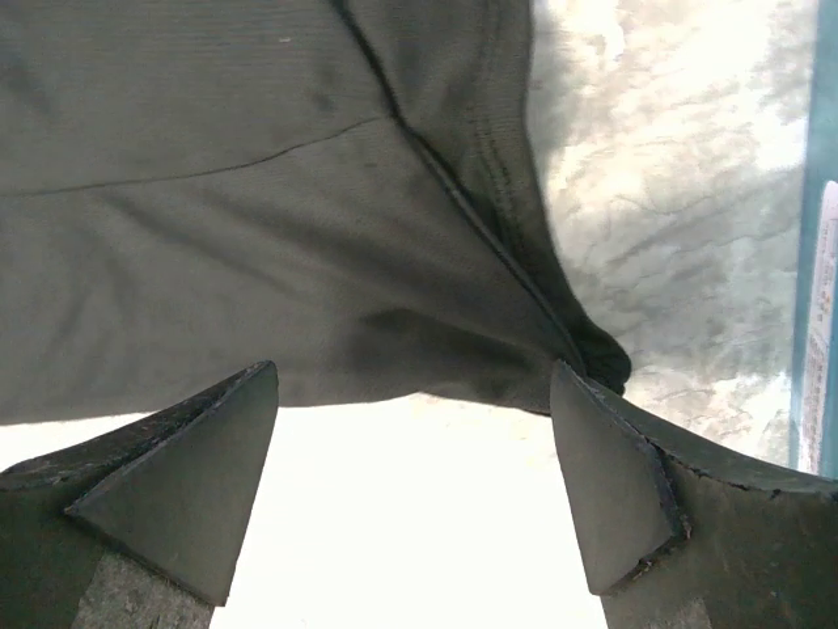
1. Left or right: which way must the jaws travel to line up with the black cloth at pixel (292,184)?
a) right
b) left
b
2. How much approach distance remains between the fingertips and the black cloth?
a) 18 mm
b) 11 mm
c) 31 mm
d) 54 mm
d
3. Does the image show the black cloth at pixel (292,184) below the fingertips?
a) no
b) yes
a
